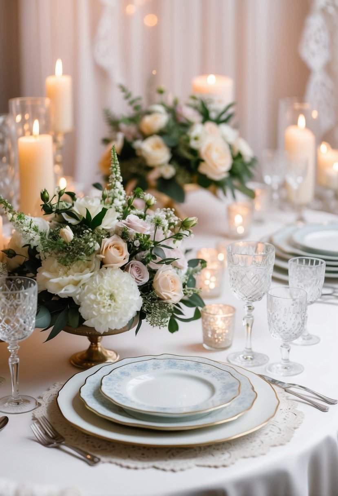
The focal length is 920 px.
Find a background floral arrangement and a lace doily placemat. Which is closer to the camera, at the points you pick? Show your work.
Background floral arrangement: pixel (179, 147), depth ≈ 217.1 cm
Lace doily placemat: pixel (177, 456), depth ≈ 124.5 cm
Compare the depths: 124.5 < 217.1
Closer to the camera: lace doily placemat
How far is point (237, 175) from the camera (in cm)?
223.8
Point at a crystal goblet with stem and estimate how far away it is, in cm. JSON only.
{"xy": [249, 288], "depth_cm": 150.4}
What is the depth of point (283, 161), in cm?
231.2
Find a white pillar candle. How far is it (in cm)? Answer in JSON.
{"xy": [34, 170], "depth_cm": 198.1}
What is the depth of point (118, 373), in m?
1.376
